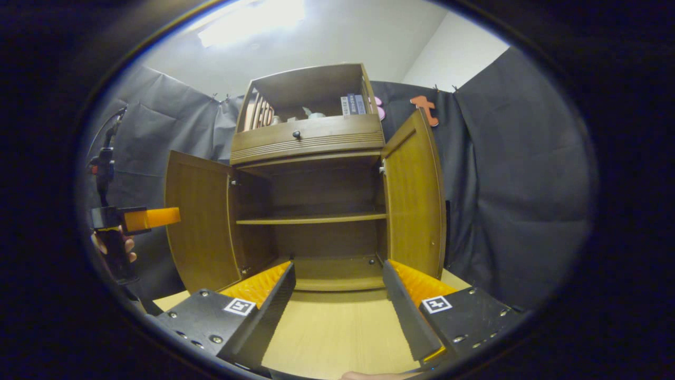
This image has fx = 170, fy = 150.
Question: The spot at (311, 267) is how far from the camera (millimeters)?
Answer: 751 mm

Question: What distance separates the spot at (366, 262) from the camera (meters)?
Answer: 0.792 m

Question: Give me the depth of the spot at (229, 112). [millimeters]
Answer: 867 mm

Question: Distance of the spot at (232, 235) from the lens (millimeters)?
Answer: 505 mm

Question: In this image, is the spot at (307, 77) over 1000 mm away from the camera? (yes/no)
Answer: no

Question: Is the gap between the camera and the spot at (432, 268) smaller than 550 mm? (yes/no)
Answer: yes

